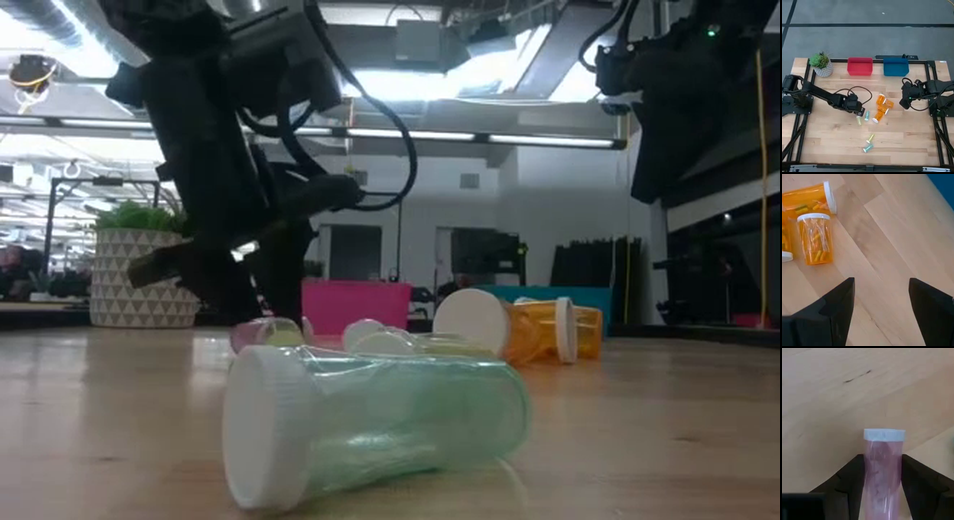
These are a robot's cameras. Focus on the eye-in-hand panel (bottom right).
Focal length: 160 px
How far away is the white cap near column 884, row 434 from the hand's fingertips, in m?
0.024

